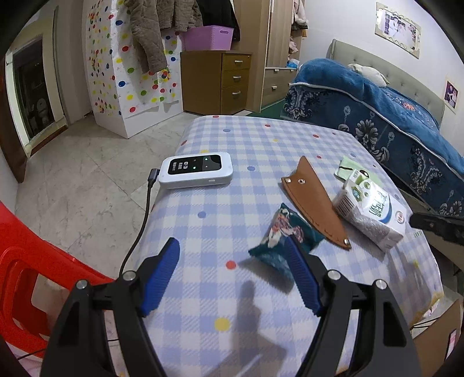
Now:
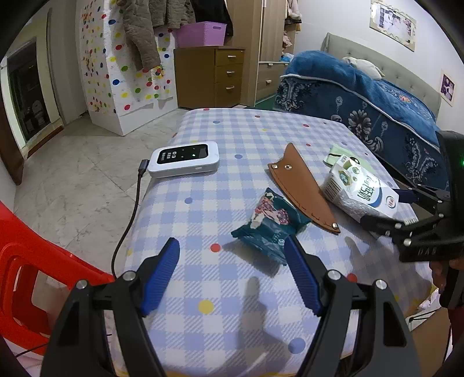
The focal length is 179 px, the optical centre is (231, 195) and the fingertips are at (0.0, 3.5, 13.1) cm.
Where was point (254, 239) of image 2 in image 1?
[271, 258]
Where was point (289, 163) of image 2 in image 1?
[303, 177]
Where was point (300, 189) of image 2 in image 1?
[314, 205]
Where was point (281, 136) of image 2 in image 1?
[292, 147]
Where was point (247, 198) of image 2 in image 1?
[262, 213]
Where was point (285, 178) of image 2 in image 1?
[299, 193]
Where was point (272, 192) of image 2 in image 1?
[286, 208]
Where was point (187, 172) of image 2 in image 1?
[199, 185]
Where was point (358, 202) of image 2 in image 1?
[370, 219]
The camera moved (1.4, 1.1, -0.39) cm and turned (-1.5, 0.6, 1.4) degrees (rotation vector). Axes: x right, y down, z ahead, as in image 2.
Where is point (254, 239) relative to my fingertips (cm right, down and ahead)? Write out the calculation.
In image 1: (271, 258)
Lens distortion: too large to triangulate
Depth ≈ 14.7 cm
Right of the camera = (x - centre x) × depth / focal length = (254 - 231) × 14.7 / 179 = 1.9 cm
Down from the camera = (y - centre y) × depth / focal length = (239 - 195) × 14.7 / 179 = 3.6 cm
Offset = (right, down, depth) - fingertips = (1.9, 3.6, 14.7) - (0.0, 3.5, 13.1) = (1.9, 0.1, 1.6) cm
Between the fingers? no
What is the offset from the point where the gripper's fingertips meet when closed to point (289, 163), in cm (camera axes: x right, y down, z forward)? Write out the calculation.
In image 1: (303, 177)
Lens distortion: small
With the camera's turn undone = (303, 177) rotated by (1.5, -0.6, -1.4) degrees = (301, 171)
Parallax in x = 301 - 289 = 12 px
Pixels from centre = 301 - 231 = 70 px
Depth = (focal length × move right - pixels from centre × move ahead) / parallax = (179 × 1.4 - 70 × (-0.39)) / 12 = (250.6 - (-27.3)) / 12 = 277.9 / 12 = 23.2 cm
Right of the camera ≈ 8.0 cm
Down from the camera ≈ -4.4 cm
Offset = (right, down, depth) - fingertips = (8.0, -4.4, 23.2) - (0.0, 3.5, 13.1) = (8.0, -7.9, 10.1) cm
Between the fingers? no
